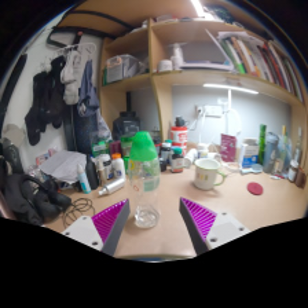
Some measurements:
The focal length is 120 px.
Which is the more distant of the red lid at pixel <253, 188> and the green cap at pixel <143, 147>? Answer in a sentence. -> Between the red lid at pixel <253, 188> and the green cap at pixel <143, 147>, the one lying at greater depth is the red lid.
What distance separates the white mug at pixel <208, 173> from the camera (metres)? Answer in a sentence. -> In camera coordinates, the white mug at pixel <208, 173> has a depth of 0.375 m.
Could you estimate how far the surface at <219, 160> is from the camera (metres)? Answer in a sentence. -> Measured from the camera, the surface at <219, 160> is 0.607 m away.
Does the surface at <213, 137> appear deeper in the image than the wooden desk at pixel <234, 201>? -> yes
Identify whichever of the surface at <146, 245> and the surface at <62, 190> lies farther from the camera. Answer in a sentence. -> Of the pair the surface at <146, 245> and the surface at <62, 190>, the one farther out is the surface at <62, 190>.
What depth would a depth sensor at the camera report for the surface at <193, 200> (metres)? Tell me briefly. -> The surface at <193, 200> sits 0.360 m from the camera.
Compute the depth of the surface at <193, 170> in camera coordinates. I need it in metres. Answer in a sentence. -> Relative to the camera, the surface at <193, 170> sits at a depth of 0.549 m.
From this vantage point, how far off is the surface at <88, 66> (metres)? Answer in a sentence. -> The range from the camera to the surface at <88, 66> is 0.439 m.
